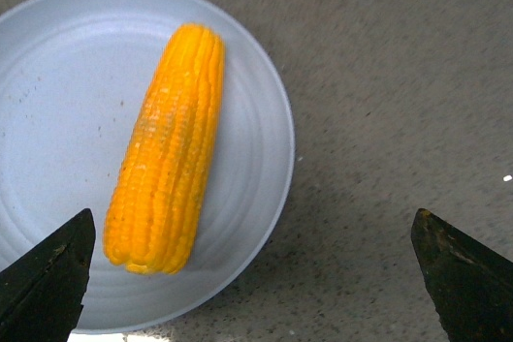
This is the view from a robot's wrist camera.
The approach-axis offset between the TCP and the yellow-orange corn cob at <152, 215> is 7.1 cm.
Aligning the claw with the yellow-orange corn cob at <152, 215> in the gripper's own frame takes 3.9 cm to the left and 6.3 cm down.
